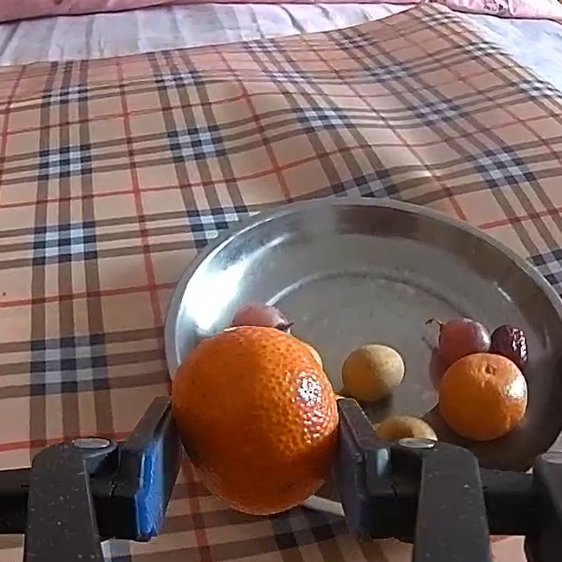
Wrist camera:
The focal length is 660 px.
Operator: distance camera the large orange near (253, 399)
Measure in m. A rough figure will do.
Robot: approximately 0.13 m
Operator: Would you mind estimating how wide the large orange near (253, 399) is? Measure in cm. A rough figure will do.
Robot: approximately 3 cm
